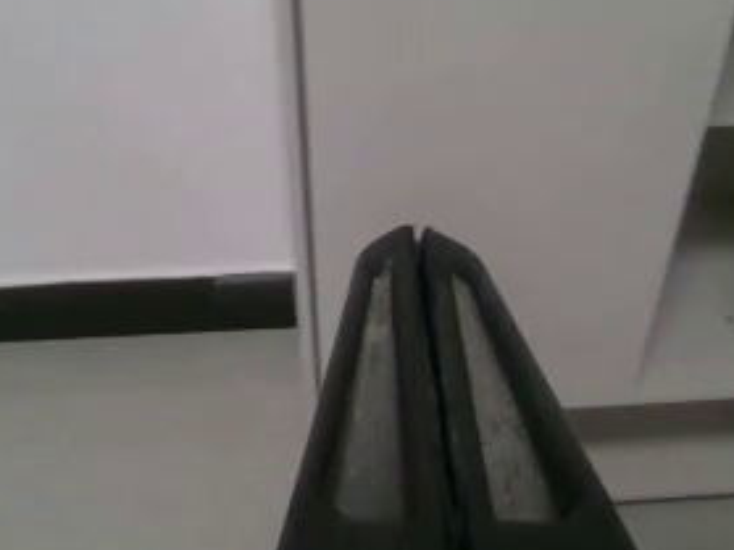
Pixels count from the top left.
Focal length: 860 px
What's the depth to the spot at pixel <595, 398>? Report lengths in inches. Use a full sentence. The z-distance from the camera to the spot at pixel <595, 398> is 23.7in.
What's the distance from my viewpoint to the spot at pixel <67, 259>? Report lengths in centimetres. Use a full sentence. The distance between the lens and the spot at pixel <67, 259> is 76.8cm.
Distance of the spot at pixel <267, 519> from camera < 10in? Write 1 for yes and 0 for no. 0
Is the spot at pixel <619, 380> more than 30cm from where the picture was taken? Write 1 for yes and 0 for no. 1
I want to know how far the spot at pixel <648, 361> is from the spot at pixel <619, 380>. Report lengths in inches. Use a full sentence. The 3D distance between the spot at pixel <648, 361> and the spot at pixel <619, 380> comes to 2.0in.
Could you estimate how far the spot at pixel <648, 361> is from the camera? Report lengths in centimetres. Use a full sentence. The distance from the camera to the spot at pixel <648, 361> is 63.2cm.
